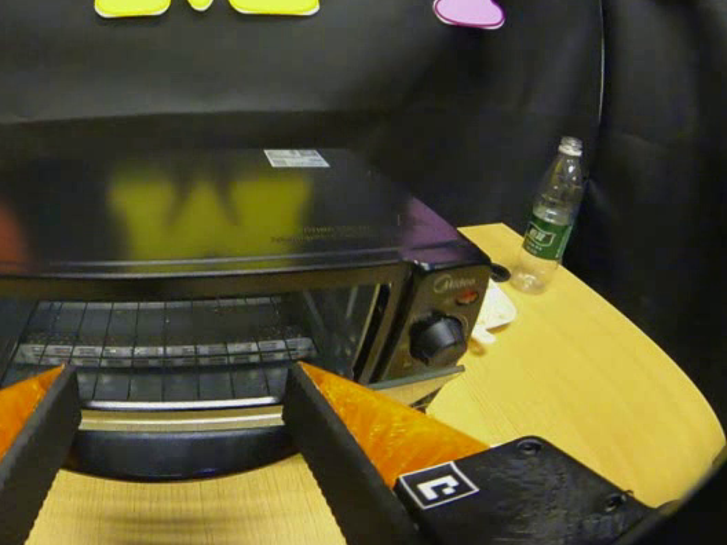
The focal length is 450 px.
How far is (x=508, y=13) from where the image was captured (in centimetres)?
65.8

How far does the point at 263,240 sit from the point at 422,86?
1.870 ft

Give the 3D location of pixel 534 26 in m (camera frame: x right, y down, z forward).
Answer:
(0.389, -0.484, 0.690)

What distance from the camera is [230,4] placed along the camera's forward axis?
1.517 ft

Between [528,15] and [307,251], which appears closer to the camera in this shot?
[307,251]

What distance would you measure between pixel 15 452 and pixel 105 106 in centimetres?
54.1

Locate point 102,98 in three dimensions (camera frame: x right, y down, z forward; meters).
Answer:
(-0.322, -0.254, 0.446)

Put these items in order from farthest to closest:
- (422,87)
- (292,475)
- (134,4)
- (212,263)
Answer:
(422,87), (134,4), (292,475), (212,263)

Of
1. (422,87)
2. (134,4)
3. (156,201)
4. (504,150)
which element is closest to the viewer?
(156,201)

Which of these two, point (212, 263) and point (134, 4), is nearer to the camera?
point (212, 263)

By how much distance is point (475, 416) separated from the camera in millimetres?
345

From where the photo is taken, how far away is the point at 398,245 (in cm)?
21.6

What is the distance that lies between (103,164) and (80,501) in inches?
10.97

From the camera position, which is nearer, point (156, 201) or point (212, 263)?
point (212, 263)

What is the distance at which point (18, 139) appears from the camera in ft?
1.36

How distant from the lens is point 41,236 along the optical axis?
0.17 m

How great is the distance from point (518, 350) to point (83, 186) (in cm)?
42.0

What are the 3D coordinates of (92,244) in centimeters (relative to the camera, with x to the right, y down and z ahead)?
(-12.0, -1.2, 17.0)

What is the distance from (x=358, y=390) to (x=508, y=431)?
0.838 ft

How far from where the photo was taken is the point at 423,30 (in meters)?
0.61

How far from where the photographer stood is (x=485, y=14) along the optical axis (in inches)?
25.21

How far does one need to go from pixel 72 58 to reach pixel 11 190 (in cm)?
34.5

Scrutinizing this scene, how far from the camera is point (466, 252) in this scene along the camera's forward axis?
0.724 feet
